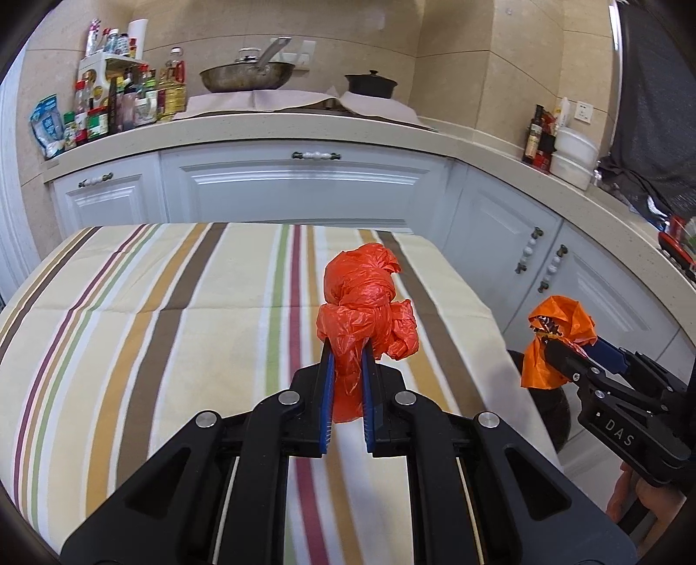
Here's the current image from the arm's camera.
What's the z-distance of the wok located at <246, 74> from the camera?
1. 0.267 m
2. 0.546 m
2.
What's the z-distance of the striped tablecloth located at <152, 304> from the camera?
1. 0.249 m
2. 0.166 m
3. 0.111 m
1.
What's the z-distance of the knotted red-orange plastic bag located at <363, 300> from the camera?
1. 0.286 m
2. 0.190 m
3. 0.126 m
3.
What's the z-distance of pixel <385, 427> from the camera?
1. 0.071 m
2. 0.038 m
1.
What's the z-distance of the beige L-shaped counter located at <261, 126> from the camera?
1. 0.878 m
2. 0.504 m
2.
What's the z-distance of pixel <416, 264> from the camera?
1. 0.213 m
2. 0.720 m
3. 0.392 m
4. 1.323 m
3.
Roughly how far is the wok located at <246, 74> from the beige L-shaped counter located at <261, 126> in the actual scene?
1. 0.257 m
2. 0.784 m
3. 0.449 m
4. 0.147 m
1.
Is the black pot located at <370, 83> or is pixel <307, 371> the farther one from the camera?
1. pixel <307, 371>
2. the black pot located at <370, 83>
2.
